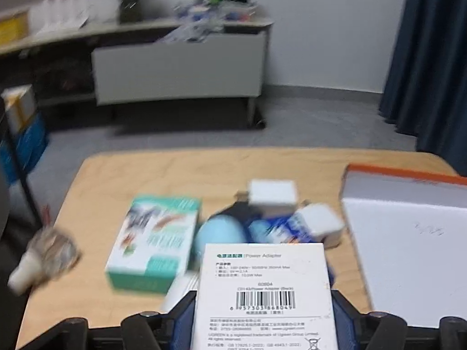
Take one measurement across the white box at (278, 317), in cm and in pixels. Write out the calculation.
Physical size ≈ 5.4 cm
Opposite edges: (193, 321), (334, 316)
Apparent size = √((334 - 193)² + (321 - 316)²) = 141 px
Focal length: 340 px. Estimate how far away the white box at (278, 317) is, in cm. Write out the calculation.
Distance = focal length · physical size / apparent size = 340 · 5.4 / 141 = 13.0 cm
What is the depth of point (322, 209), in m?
0.335
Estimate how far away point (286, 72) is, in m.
1.568
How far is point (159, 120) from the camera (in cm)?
133.6
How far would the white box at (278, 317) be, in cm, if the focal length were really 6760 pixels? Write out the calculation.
Distance = focal length · physical size / apparent size = 6760 · 5.4 / 141 = 258.9 cm
